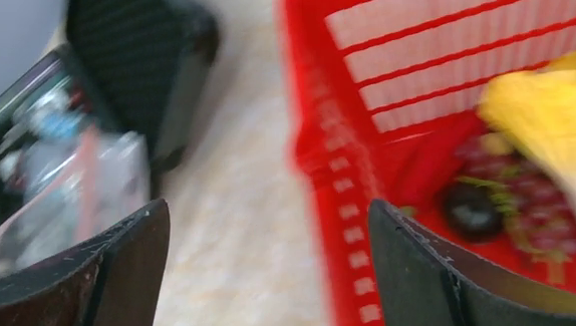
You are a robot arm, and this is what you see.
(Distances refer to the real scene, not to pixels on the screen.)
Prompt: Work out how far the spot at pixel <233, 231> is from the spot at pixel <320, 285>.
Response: 12.3 cm

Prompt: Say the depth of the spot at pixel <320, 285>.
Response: 46.6 cm

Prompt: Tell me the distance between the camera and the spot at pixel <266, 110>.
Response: 56.9 cm

